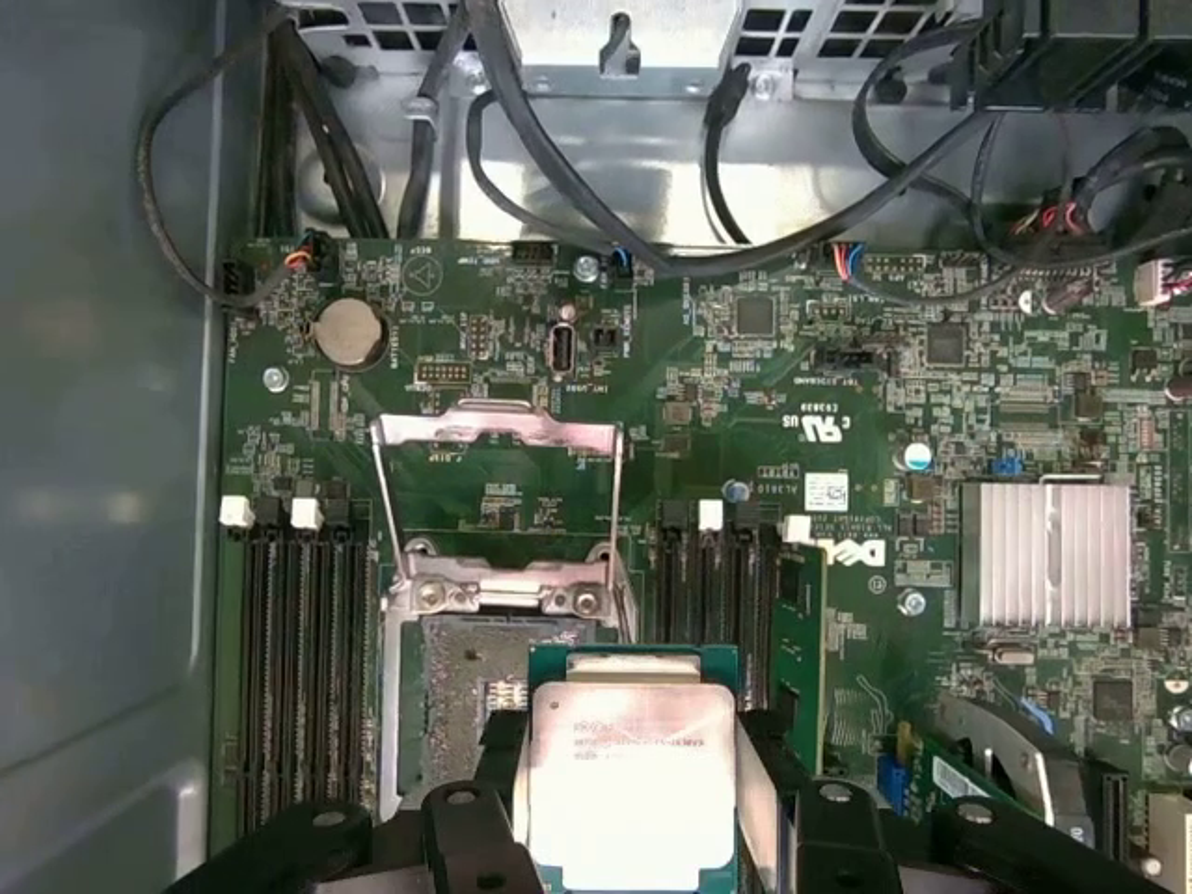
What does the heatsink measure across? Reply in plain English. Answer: roughly 4.9 cm
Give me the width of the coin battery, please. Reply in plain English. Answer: roughly 2.2 cm
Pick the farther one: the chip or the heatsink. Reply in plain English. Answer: The heatsink lies farther out.
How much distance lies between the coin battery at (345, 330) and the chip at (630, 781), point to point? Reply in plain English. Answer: I get 14.9 cm.
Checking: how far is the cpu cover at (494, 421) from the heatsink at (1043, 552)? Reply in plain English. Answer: Straight line: 16.5 cm.
